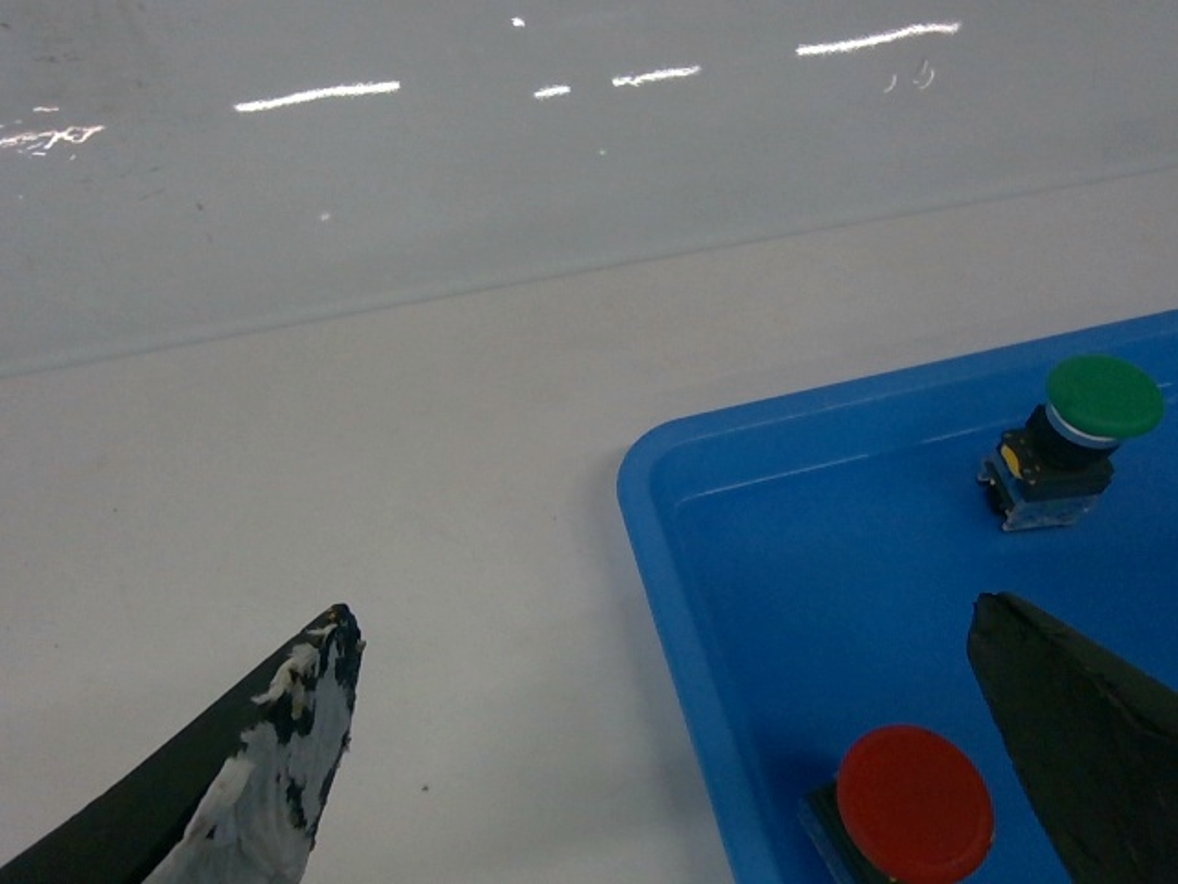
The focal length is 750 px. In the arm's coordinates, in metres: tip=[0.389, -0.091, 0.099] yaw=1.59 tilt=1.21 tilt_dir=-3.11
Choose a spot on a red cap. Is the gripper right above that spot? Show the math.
Red cap: pixel (915, 803)
Where the gripper would land: below the picture
Gap right in the picture ≈ 0.063 m
Gap up in the picture ≈ 0.004 m
Picture right, in the arm's axes = (cos(yaw), sin(yaw)) = (cos(1.59), sin(1.59)) = (-0.019, 1.000)
Picture up, in the arm's axes = (-sin(yaw), cos(yaw)) = (-1.000, -0.019)
Move = gap right × picture right + gap up × picture up = 0.063 × (-0.019, 1.000) + 0.004 × (-1.000, -0.019) = (-0.005, 0.063) m
Goal = tip + move = (0.389, -0.091) + (-0.005, 0.063) = (0.384, -0.028) m
Distance to move = √((-0.005)² + 0.063²) = 0.063 m
Lined up (within 0.02 m)? 0.063 ≥ 0.02, so no
